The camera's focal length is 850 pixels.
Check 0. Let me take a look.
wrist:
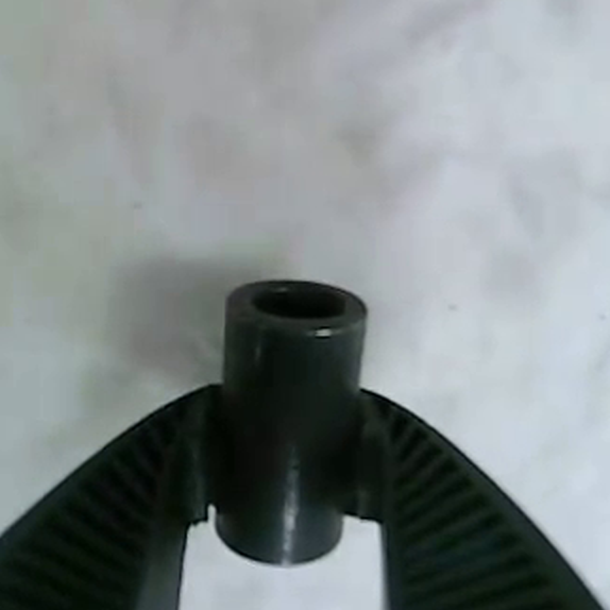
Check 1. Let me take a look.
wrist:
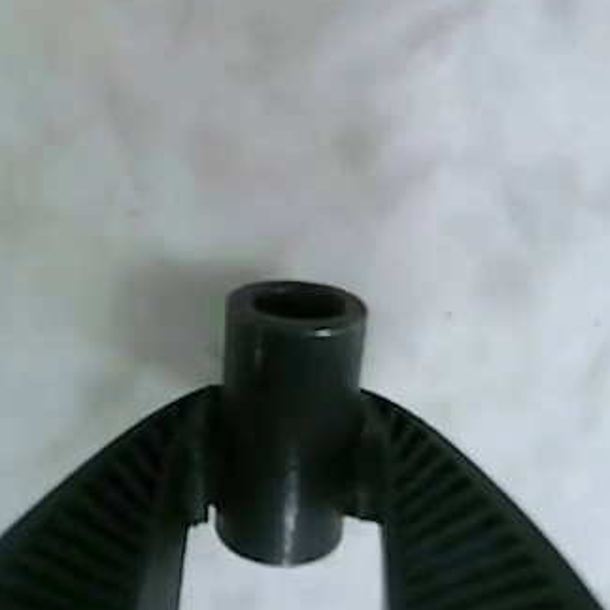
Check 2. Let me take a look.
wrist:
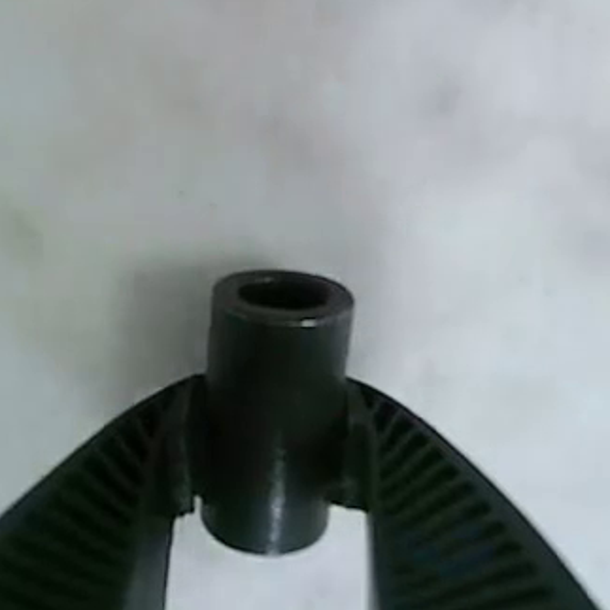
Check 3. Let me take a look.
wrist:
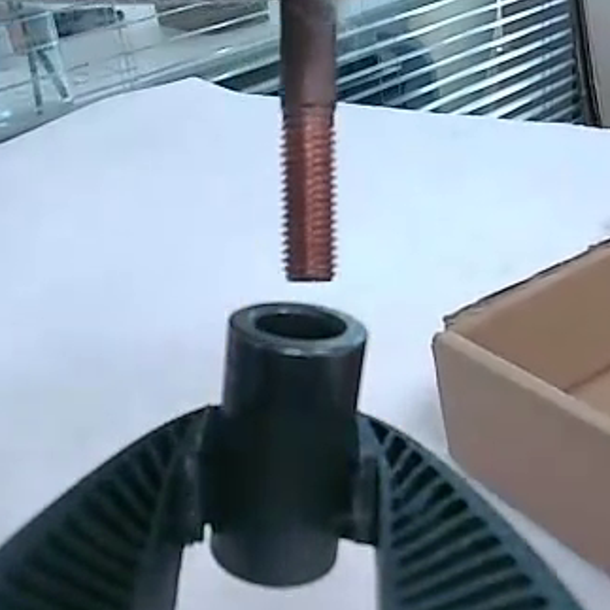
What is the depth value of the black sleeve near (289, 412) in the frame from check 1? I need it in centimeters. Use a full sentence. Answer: The black sleeve near (289, 412) in the frame from check 1 appears at a camera distance of 10.9 centimeters.
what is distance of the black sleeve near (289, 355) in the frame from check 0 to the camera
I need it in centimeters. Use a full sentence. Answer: Relative to the camera, the black sleeve near (289, 355) in the frame from check 0 sits at a depth of 10.6 centimeters.
